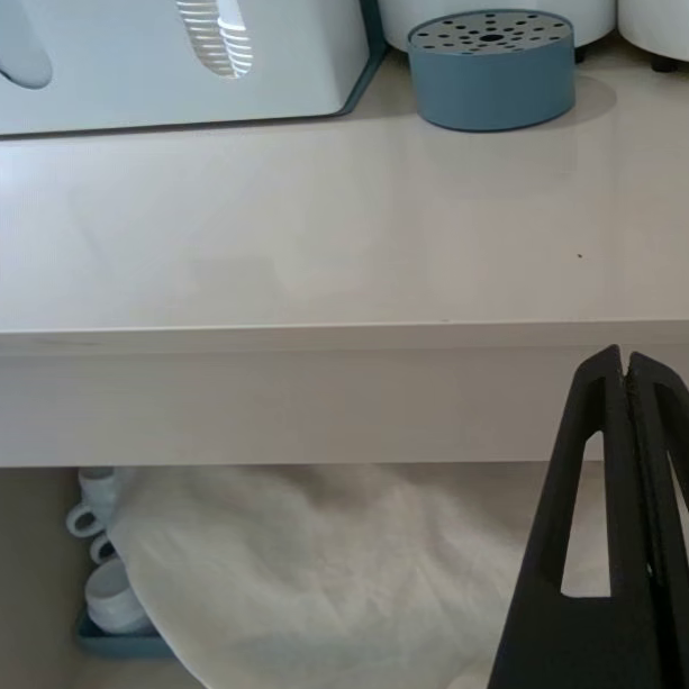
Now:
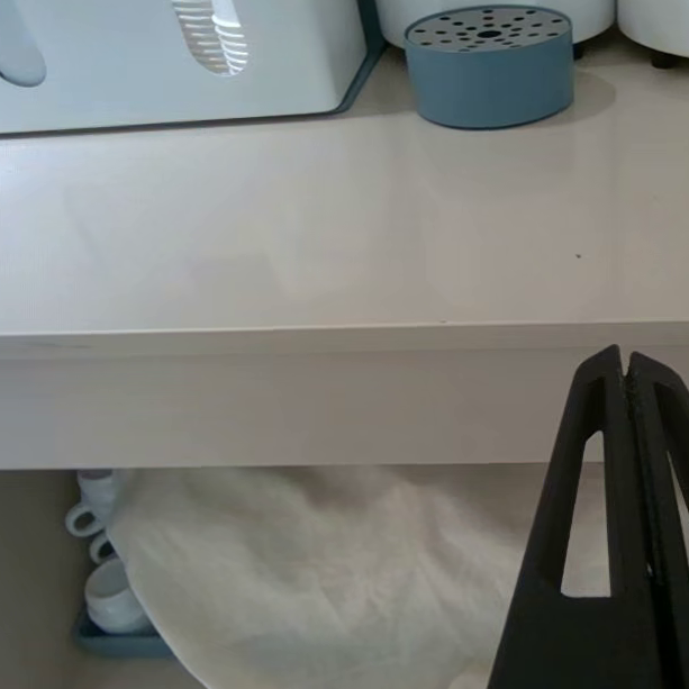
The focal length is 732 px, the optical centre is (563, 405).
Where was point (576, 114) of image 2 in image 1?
[577, 117]
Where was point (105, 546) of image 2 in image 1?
[105, 547]
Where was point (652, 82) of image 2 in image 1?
[653, 86]
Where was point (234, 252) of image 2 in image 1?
[239, 251]
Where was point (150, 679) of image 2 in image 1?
[150, 679]
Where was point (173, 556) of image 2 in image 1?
[174, 556]
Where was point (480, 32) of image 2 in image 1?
[482, 35]
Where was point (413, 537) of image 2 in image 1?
[413, 538]
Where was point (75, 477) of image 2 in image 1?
[77, 477]
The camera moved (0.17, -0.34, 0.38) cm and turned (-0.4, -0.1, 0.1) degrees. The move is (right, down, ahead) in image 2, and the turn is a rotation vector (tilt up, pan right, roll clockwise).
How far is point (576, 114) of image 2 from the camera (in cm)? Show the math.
Same point in image 1: (577, 117)
Lens distortion: small
Corrected for the turn = (577, 117) rotated by (0.4, 0.1, -0.1) degrees = (578, 111)
Disparity in y = 111 - 114 = -3 px, too small to triangulate
Estimated depth ≈ 51.2 cm
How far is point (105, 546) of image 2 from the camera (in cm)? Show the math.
Same point in image 1: (105, 547)
Lens distortion: small
Corrected for the turn = (105, 547) rotated by (0.4, 0.1, -0.1) degrees = (108, 542)
Disparity in y = 542 - 546 = -4 px, too small to triangulate
Estimated depth ≈ 75.8 cm
